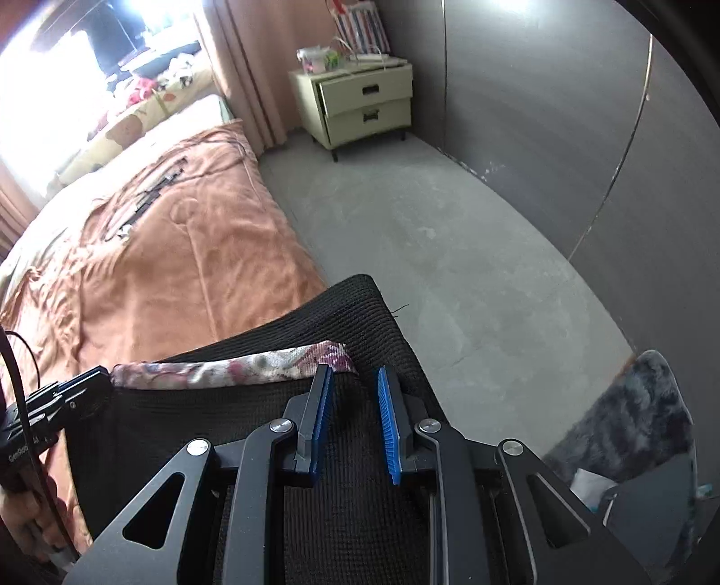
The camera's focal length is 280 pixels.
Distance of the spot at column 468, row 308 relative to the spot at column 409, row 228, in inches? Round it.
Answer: roughly 16 inches
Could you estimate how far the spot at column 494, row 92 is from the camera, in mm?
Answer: roughly 834 millimeters
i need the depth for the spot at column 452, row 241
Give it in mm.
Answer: roughly 1019 millimeters
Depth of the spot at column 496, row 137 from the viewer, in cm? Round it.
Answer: roughly 100 centimeters
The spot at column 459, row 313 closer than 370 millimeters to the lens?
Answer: no
